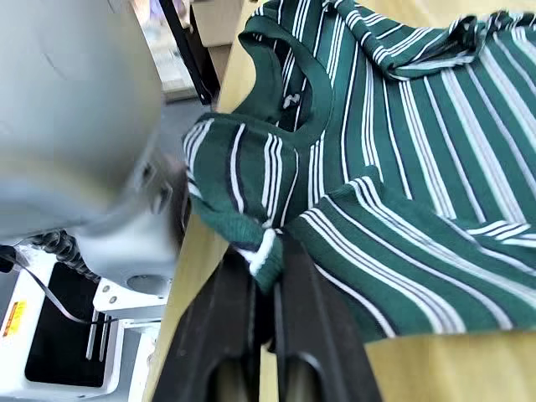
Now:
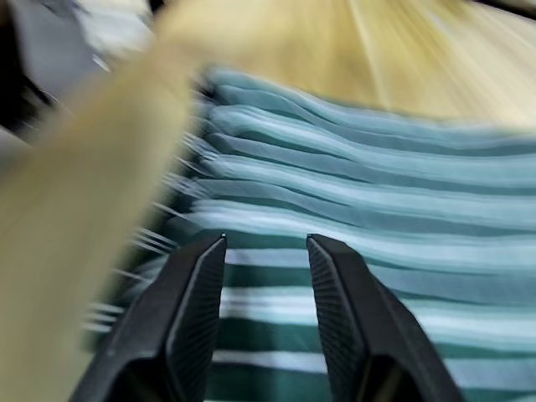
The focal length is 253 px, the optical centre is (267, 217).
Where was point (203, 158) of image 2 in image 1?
moved
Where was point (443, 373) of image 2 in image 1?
on the gripper
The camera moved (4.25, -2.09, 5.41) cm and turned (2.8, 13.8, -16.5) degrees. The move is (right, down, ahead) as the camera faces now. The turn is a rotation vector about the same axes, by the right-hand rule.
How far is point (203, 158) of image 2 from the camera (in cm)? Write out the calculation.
Same point in image 1: it moved, so can't triangulate
Estimated depth ≈ 15.5 cm
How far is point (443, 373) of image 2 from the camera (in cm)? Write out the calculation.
Same point in image 1: it moves with the camera, so can't triangulate
Estimated depth ≈ 5.2 cm
